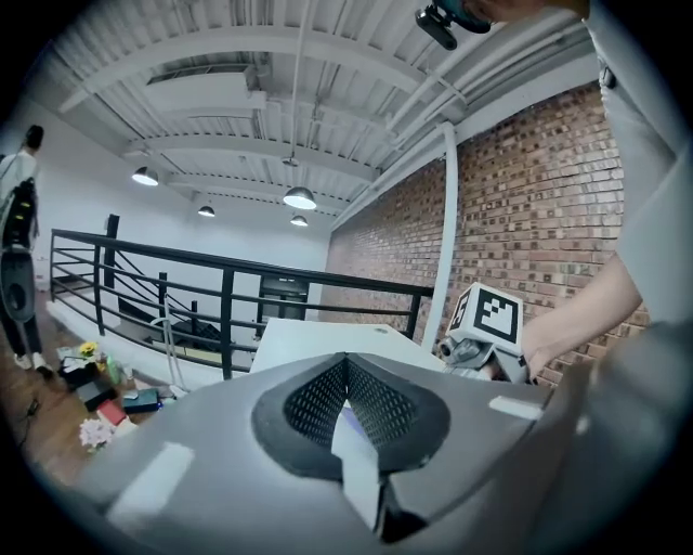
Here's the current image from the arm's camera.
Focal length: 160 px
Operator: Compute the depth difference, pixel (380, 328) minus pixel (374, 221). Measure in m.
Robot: approximately -1.94 meters
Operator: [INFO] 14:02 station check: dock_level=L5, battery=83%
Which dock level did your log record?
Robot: The log recorded dock level L5.
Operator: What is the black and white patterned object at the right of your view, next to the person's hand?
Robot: It is a white cube with black square marker patterns on its faces.
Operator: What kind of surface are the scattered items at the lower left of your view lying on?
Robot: A brown wooden floor.
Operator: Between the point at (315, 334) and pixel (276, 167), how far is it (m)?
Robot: approximately 3.87 meters
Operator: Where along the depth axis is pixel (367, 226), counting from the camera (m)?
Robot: approximately 2.95 meters
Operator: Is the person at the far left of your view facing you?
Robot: No, that person has their back to you.
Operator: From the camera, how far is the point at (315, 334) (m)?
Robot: approximately 0.60 meters
